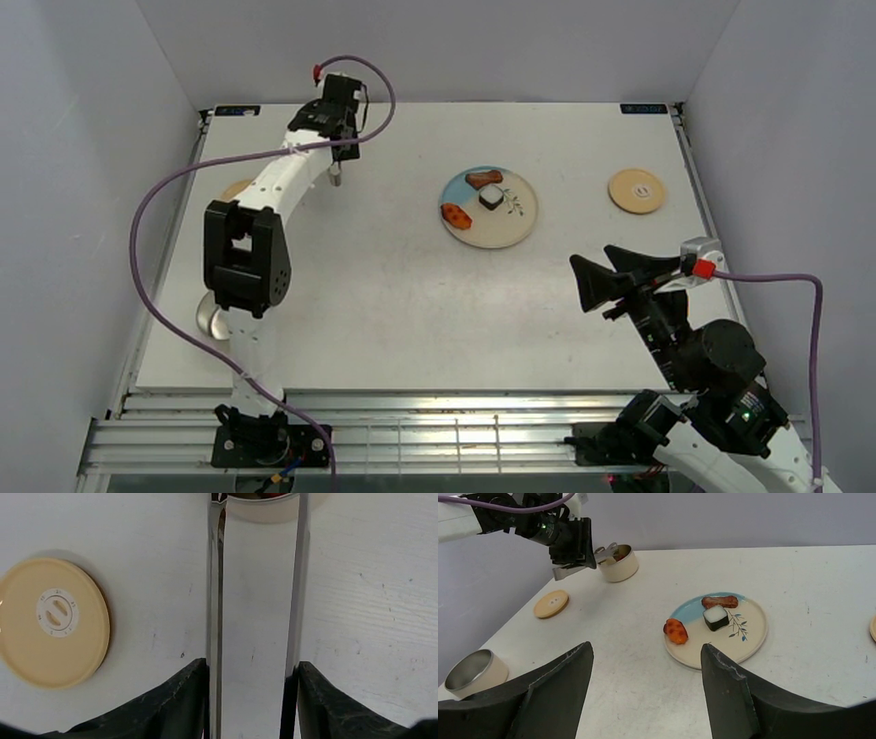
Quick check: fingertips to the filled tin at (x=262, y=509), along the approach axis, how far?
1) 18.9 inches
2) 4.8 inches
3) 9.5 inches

2) 4.8 inches

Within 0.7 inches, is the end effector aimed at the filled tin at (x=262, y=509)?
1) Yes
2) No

1) Yes

